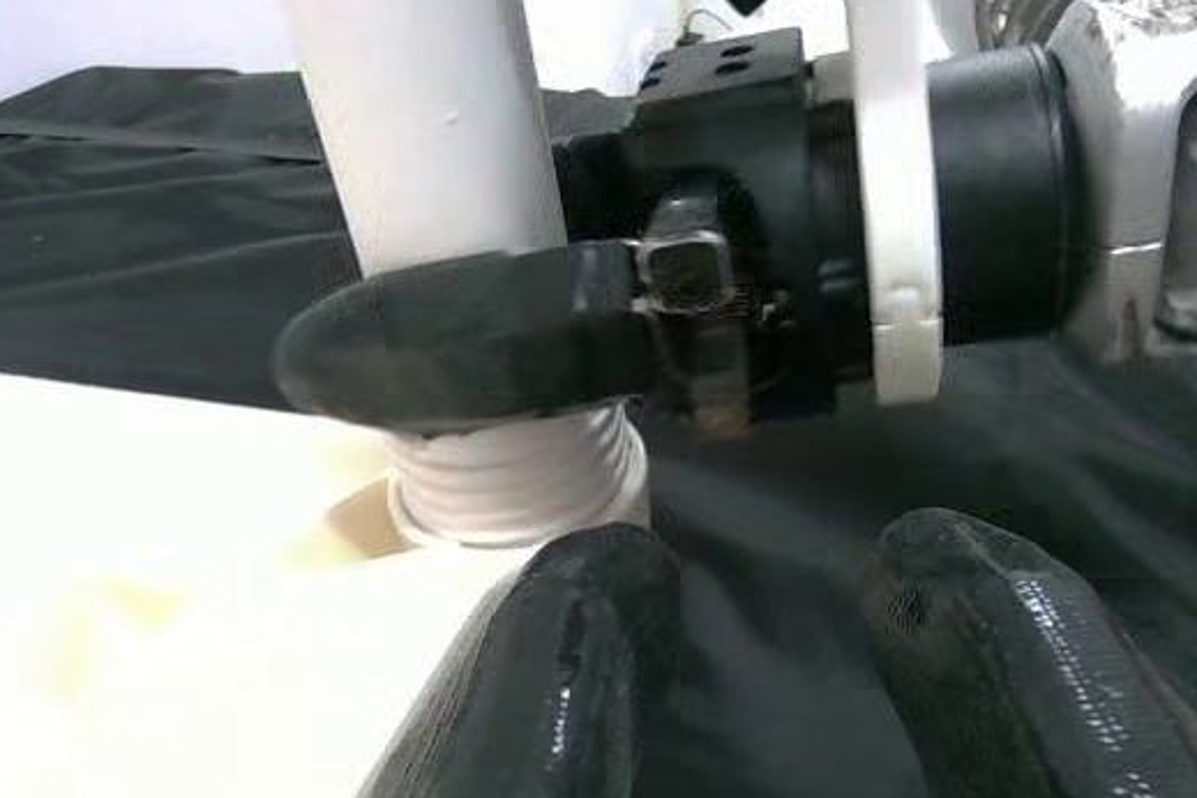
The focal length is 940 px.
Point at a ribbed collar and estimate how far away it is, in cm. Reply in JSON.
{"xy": [508, 471], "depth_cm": 15.5}
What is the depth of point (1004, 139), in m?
0.128
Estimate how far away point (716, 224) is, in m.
0.124
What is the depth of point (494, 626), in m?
0.075
